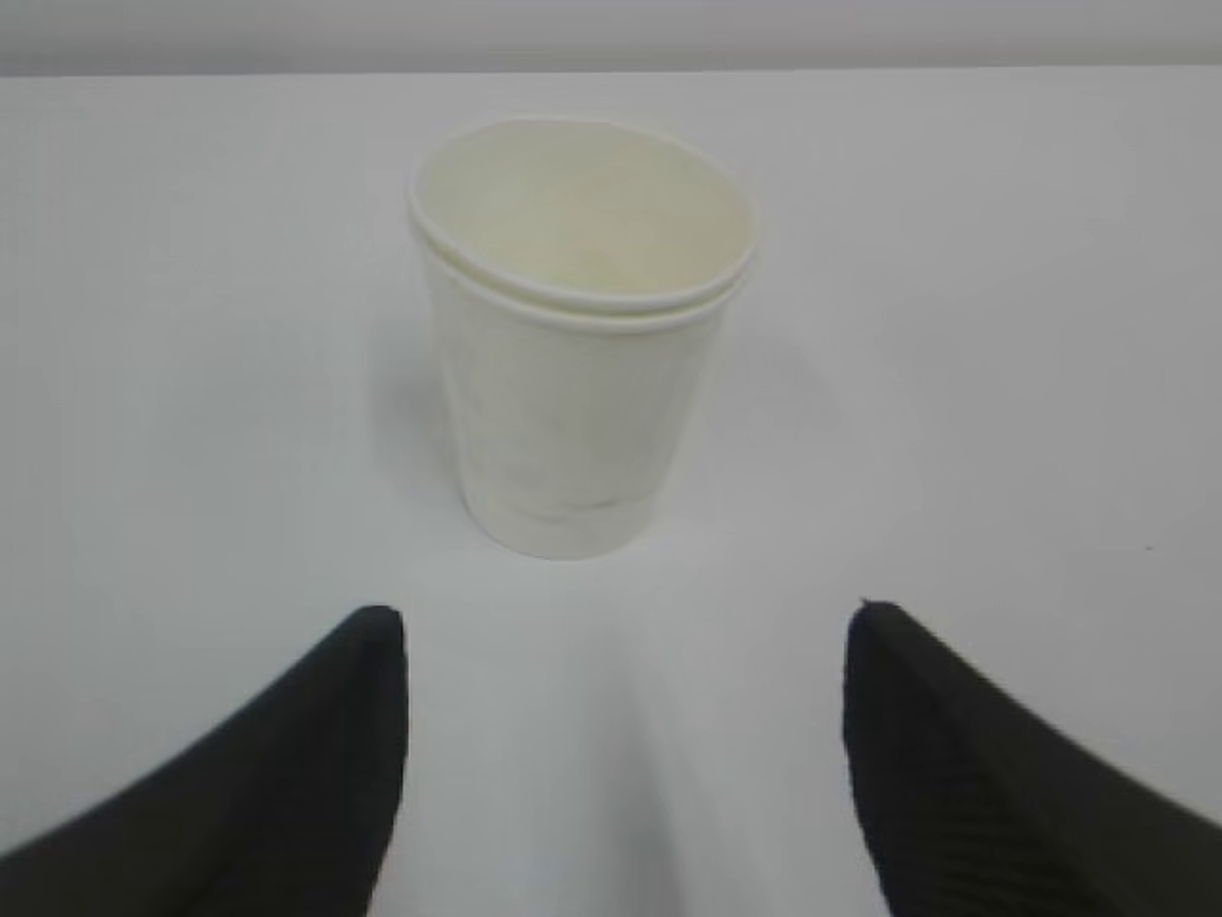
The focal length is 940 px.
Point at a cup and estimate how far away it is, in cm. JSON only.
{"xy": [587, 247], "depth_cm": 22.7}
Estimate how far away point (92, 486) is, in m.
0.243
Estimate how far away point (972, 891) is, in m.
0.082
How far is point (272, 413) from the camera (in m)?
0.268
